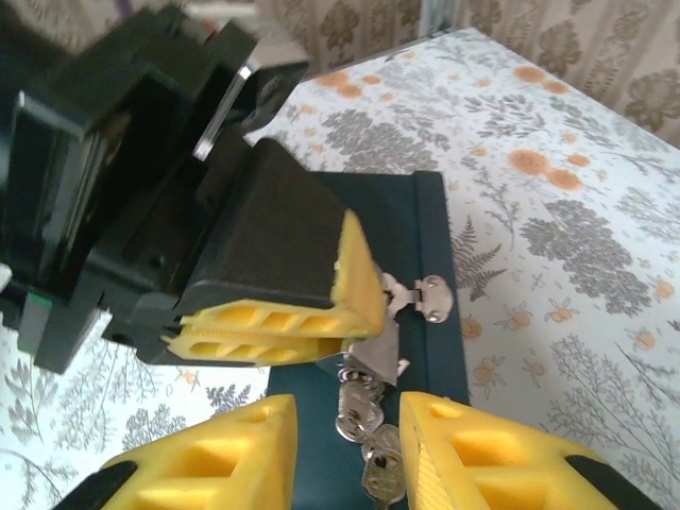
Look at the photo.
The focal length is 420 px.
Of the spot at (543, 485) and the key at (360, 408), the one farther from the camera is the key at (360, 408).
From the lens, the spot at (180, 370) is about 0.32 m away.
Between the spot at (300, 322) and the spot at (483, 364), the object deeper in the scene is the spot at (483, 364).
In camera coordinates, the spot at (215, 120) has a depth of 0.11 m.
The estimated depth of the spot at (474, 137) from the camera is 0.48 m.
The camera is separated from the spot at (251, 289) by 0.10 m.
